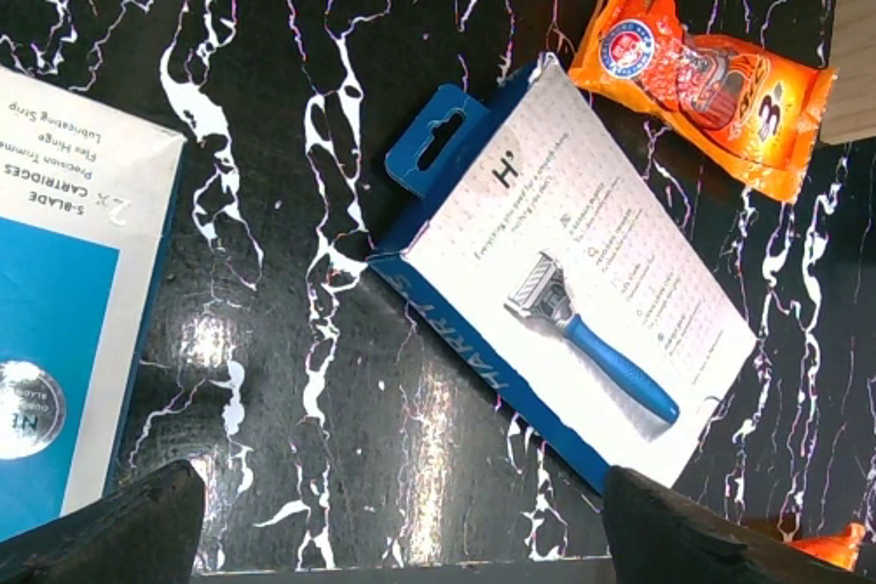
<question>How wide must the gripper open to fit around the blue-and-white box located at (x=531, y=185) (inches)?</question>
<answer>4.6</answer>
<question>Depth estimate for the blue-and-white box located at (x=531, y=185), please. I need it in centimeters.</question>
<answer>28.0</answer>
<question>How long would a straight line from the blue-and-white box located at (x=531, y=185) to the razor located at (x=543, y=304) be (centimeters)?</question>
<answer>4.9</answer>
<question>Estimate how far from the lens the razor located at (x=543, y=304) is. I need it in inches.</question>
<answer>11.3</answer>
